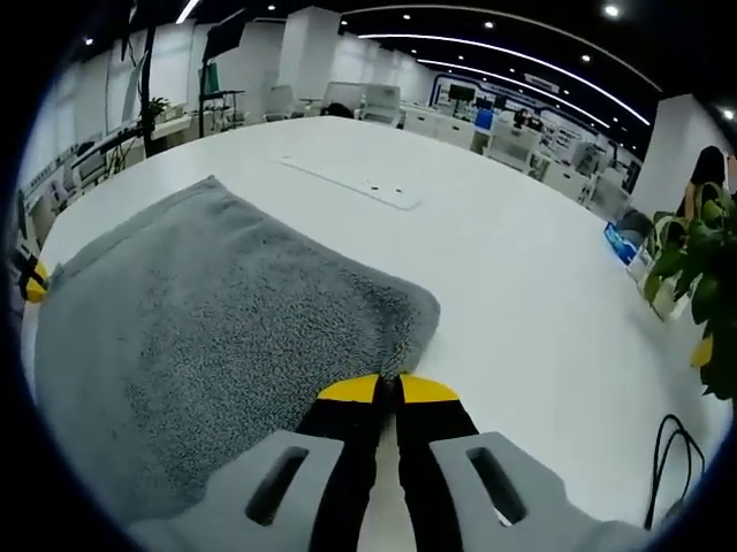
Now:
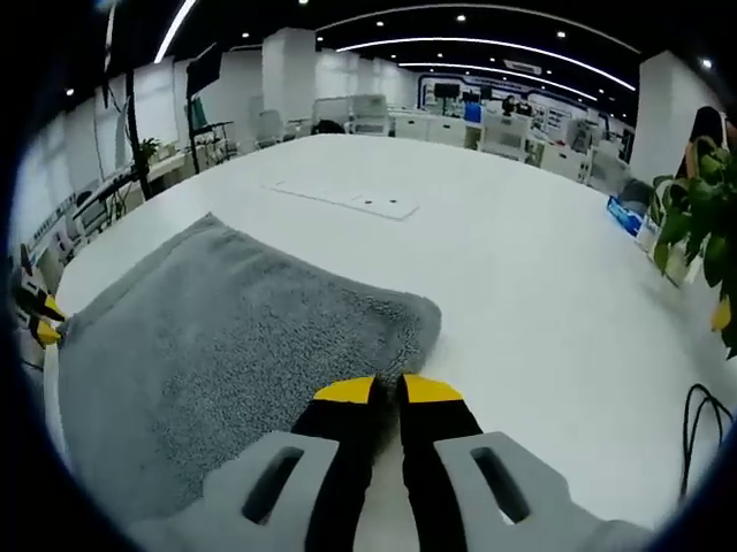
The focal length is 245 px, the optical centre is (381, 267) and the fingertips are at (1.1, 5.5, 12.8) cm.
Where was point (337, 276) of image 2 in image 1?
[339, 255]
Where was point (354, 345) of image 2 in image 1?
[353, 333]
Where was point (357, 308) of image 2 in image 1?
[357, 291]
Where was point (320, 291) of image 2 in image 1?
[320, 269]
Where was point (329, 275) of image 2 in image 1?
[331, 253]
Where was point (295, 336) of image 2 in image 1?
[291, 312]
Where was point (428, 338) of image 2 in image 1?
[426, 334]
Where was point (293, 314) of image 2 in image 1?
[290, 289]
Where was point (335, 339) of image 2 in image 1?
[333, 321]
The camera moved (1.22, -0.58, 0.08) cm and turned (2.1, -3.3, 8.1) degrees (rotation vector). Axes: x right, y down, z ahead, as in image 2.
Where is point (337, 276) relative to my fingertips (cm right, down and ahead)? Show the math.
Match in image 1: (339, 255)
Lens distortion: small
Corrected for the turn = (339, 255) rotated by (-2.1, 3.3, -8.1) degrees = (353, 269)
Parallax in x = 353 - 337 = 16 px
Pixels from centre = 353 - 381 = -28 px
Depth = (focal length × move right - pixels from centre × move ahead) / parallax = (245 × 1.22 - (-28) × 0.08) / 16 = (298.9 - (-2.24)) / 16 = 301.14 / 16 = 18.8 cm
Right of the camera = (x - centre x) × depth / focal length = (337 - 381) × 18.8 / 245 = -3.4 cm
Down from the camera = (y - centre y) × depth / focal length = (276 - 267) × 18.8 / 245 = 0.7 cm
Offset = (right, down, depth) - fingertips = (-3.4, 0.7, 18.8) - (1.1, 5.5, 12.8) = (-4.5, -4.8, 6.0) cm
Would closing now pinch that exact spot? no
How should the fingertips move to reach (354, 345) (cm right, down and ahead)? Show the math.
Match in image 1: (353, 333)
Lens distortion: small
Corrected for the turn = (353, 333) rotated by (-2.1, 3.3, -8.1) degrees = (377, 345)
Parallax in x = 377 - 354 = 23 px
Pixels from centre = 377 - 381 = -4 px
Depth = (focal length × move right - pixels from centre × move ahead) / parallax = (245 × 1.22 - (-4) × 0.08) / 23 = (298.9 - (-0.32)) / 23 = 299.22 / 23 = 13.0 cm
Right of the camera ≈ -1.5 cm
Down from the camera ≈ 4.3 cm
Offset = (right, down, depth) - fingertips = (-1.5, 4.3, 13.0) - (1.1, 5.5, 12.8) = (-2.6, -1.2, 0.2) cm
Would closing now pinch that exact spot? maybe
